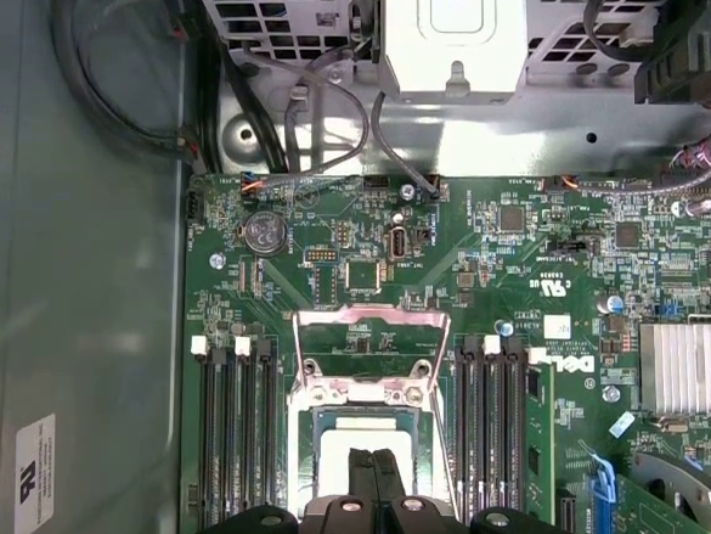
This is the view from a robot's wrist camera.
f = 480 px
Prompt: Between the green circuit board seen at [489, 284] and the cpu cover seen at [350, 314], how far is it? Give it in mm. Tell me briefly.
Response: Looks like 70 millimetres.

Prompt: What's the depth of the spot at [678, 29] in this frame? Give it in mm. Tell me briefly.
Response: Somewhere near 178 millimetres.

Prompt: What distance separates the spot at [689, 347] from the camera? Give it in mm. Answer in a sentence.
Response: I'd estimate 230 millimetres.

